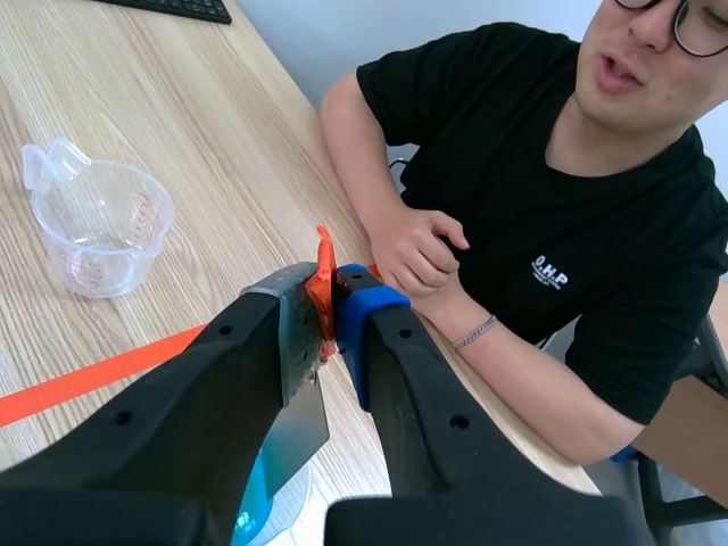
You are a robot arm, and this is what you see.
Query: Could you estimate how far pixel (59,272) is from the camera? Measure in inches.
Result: 13.7 in
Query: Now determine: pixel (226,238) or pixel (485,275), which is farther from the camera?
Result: pixel (485,275)
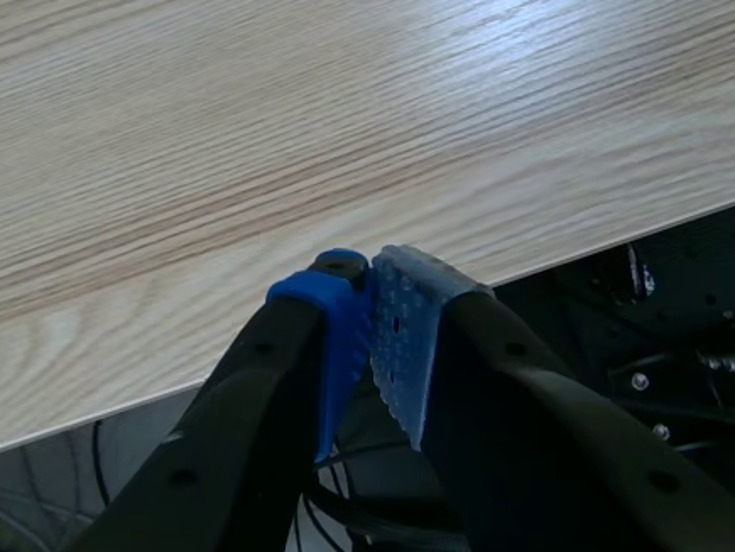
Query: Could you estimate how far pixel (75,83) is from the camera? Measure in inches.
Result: 8.2 in
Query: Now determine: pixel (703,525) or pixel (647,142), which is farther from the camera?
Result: pixel (647,142)
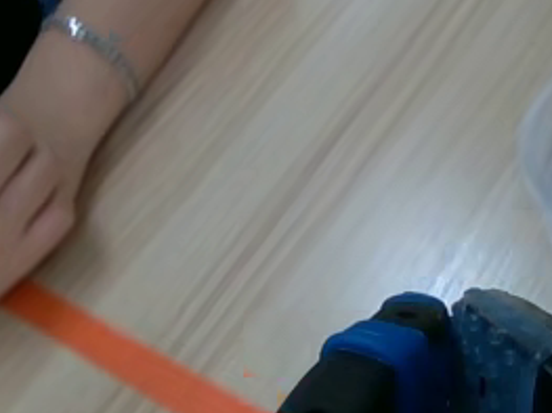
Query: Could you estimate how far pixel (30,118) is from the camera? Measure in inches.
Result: 18.4 in
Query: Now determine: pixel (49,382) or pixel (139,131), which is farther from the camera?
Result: pixel (139,131)
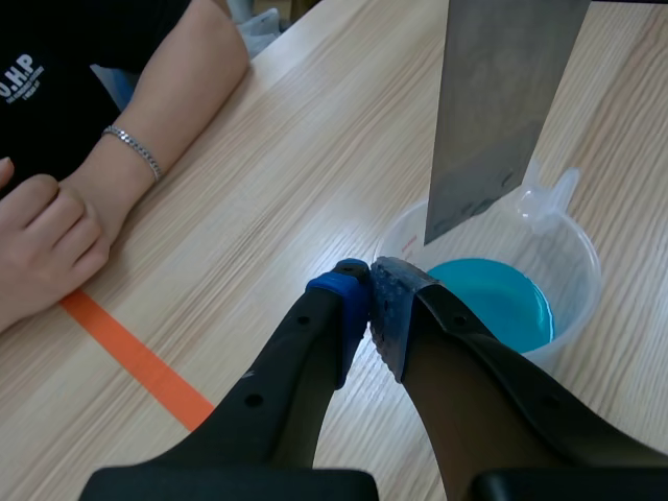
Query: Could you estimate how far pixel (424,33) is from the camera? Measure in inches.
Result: 18.0 in
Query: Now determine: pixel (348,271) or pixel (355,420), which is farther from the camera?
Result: pixel (355,420)
